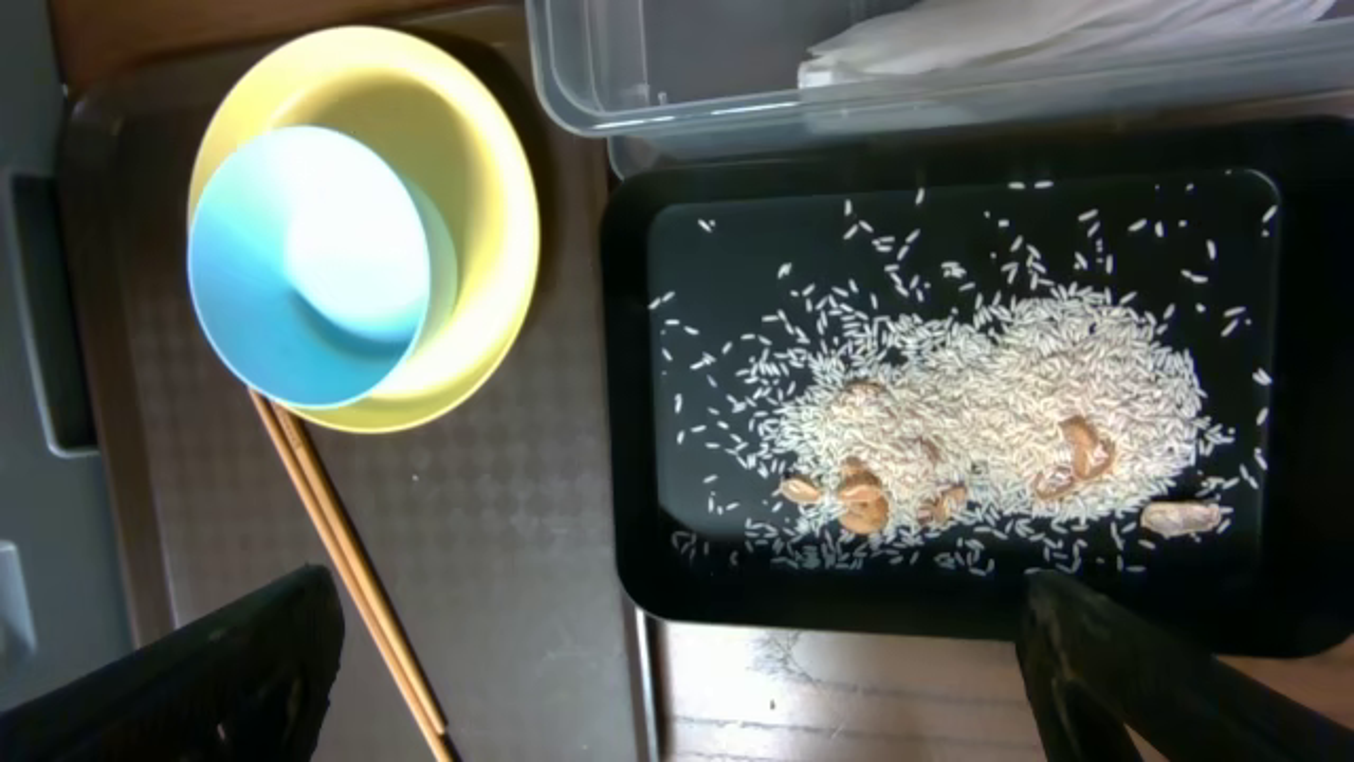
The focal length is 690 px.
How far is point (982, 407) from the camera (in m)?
0.29
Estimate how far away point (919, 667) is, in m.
0.31
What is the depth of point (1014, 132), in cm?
25.8
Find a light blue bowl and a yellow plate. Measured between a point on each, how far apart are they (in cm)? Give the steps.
Light blue bowl: pixel (307, 242), depth: about 34.4 cm
Yellow plate: pixel (360, 81), depth: about 32.0 cm
Offset across the image: about 8.0 cm
Depth offset = 34.4 - 32.0 = 2.4 cm
Distance = sqrt(offset across the image^2 + depth offset^2) = sqrt(8.0^2 + 2.4^2) = 8.4 cm
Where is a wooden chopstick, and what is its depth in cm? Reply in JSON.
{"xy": [303, 464], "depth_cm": 35.7}
